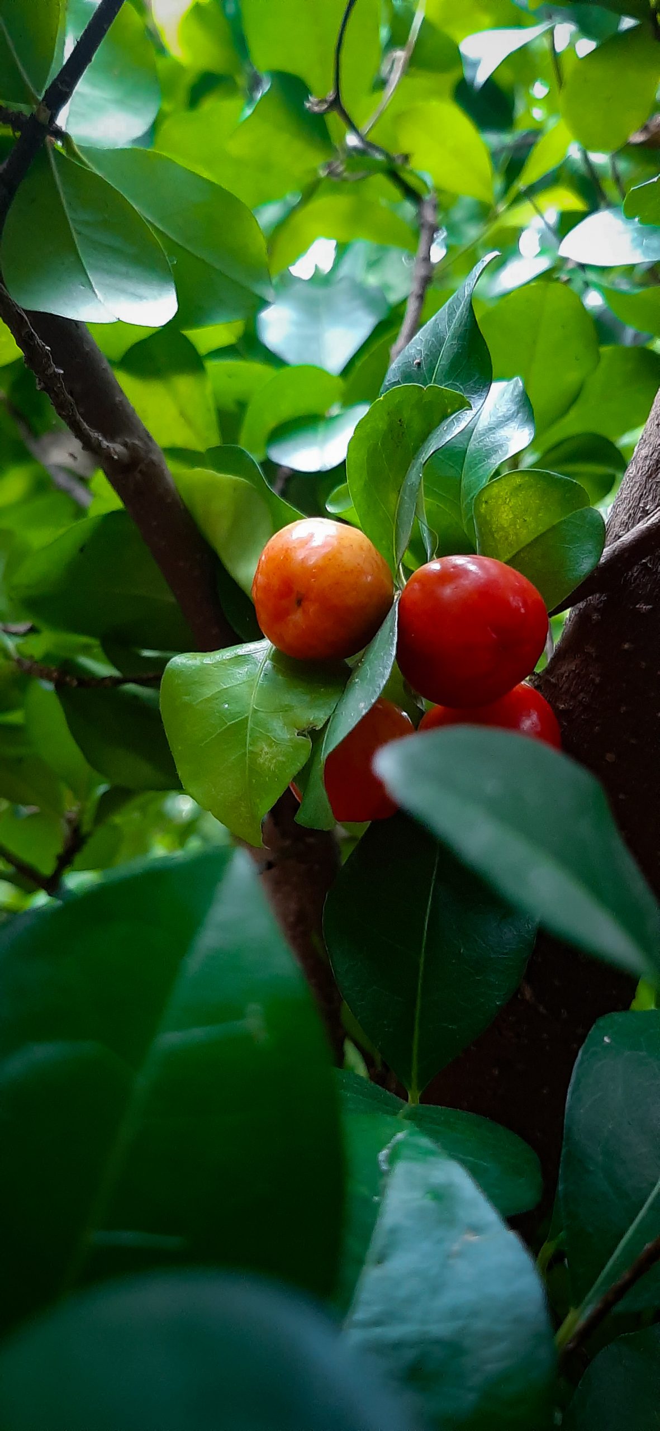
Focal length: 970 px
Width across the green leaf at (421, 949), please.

2.9 centimetres.

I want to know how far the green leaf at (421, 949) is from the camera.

14.1 centimetres.

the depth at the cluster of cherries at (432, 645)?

13.3 centimetres.

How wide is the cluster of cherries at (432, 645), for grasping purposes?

4.7 centimetres.

